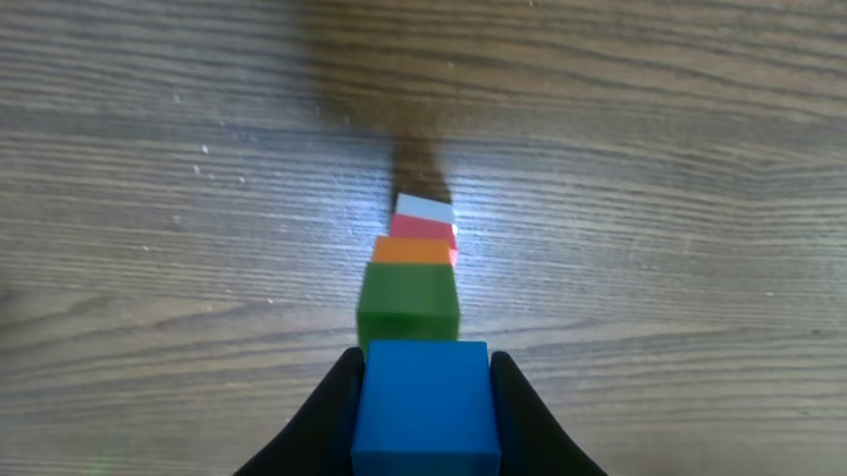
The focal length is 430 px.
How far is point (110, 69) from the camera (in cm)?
17.9
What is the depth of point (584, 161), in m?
0.197
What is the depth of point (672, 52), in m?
0.180
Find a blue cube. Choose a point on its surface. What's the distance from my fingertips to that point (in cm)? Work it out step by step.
Where the fingertips would meet: pixel (422, 375), depth ≈ 9.9 cm
Blue cube: pixel (428, 422), depth ≈ 7.5 cm
Ahead = object depth − fingertip depth = 7.5 − 9.9 = -2.4 cm
Right of the fingertips ≈ 0.1 cm
Down from the fingertips ≈ 0.1 cm
Distance = √(ahead² + right² + down²) = √((-2.4)² + 0.1² + 0.1²) = 2.4 cm
